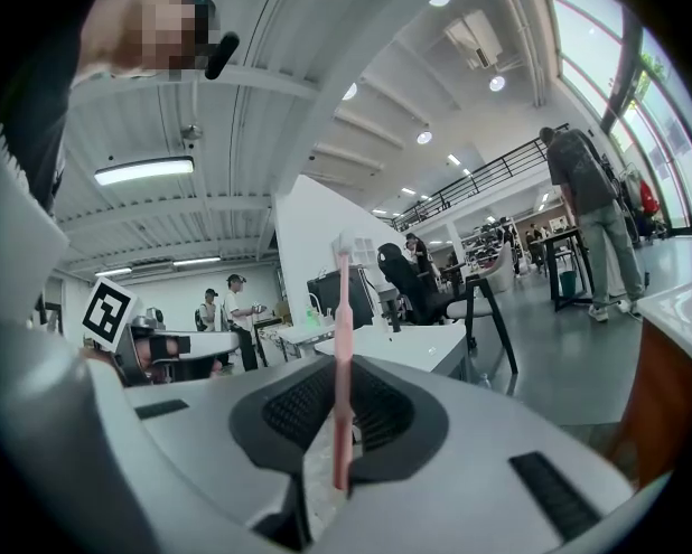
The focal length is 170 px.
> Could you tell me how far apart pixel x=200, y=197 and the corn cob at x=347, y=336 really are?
I can't see the corn cob here.
